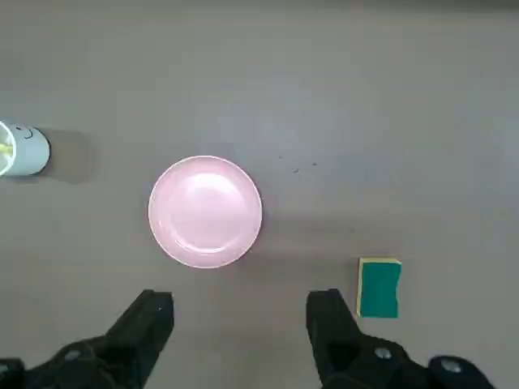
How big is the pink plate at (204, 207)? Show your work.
True size ~ 19.9 cm
Edges: (148, 211), (261, 211)
Apparent size = 261 - 148 = 113 px
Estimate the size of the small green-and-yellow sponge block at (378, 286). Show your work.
True size ~ 10.7 cm
Edges: (377, 317), (380, 257)
Apparent size = sqrt((380 - 377)**2 + (317 - 257)**2) = 60 px
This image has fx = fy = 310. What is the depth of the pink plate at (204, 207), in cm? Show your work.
Distance from the camera = focal length * true size / apparent size = 310 * 19.9 / 113 = 54.6 cm
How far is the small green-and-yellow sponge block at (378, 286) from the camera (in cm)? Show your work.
Distance from the camera = focal length * true size / apparent size = 310 * 10.7 / 60 = 55.3 cm
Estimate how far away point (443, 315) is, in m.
0.575
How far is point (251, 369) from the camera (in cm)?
59.4
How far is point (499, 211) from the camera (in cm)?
55.6
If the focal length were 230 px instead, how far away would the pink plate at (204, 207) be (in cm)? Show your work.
Distance from the camera = focal length * true size / apparent size = 230 * 19.9 / 113 = 40.5 cm
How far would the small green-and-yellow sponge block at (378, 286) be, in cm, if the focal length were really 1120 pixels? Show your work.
Distance from the camera = focal length * true size / apparent size = 1120 * 10.7 / 60 = 199.7 cm
